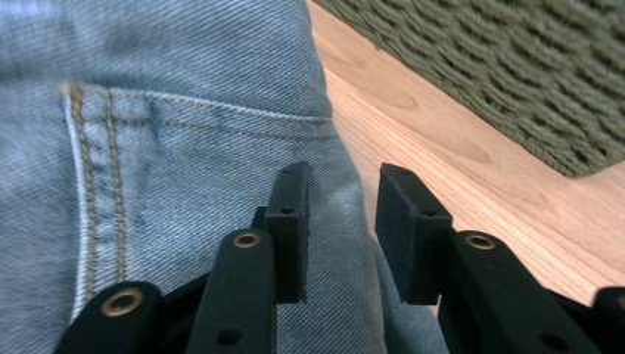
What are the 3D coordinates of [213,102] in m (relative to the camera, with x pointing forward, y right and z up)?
(0.114, -0.035, 0.026)

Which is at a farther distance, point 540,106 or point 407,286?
point 540,106

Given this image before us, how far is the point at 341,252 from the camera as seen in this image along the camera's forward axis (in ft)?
0.29

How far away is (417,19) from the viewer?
6.87 inches

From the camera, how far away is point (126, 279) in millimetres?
83

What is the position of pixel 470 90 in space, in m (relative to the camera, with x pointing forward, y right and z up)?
(0.179, 0.089, 0.048)

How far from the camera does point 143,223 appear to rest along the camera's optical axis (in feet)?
0.30

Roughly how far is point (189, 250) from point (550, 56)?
0.544 ft

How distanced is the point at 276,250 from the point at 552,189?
0.16 meters

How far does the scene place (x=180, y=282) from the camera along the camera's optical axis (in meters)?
0.08

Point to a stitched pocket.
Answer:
(96,183)

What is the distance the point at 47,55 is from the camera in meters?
0.12

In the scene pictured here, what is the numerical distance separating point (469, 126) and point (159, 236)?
0.552 ft

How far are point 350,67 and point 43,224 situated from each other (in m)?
0.17

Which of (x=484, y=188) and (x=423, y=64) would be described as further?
(x=423, y=64)

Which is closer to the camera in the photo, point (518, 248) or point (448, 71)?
point (518, 248)

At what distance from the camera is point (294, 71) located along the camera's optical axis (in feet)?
0.42

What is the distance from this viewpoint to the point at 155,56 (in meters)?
0.12
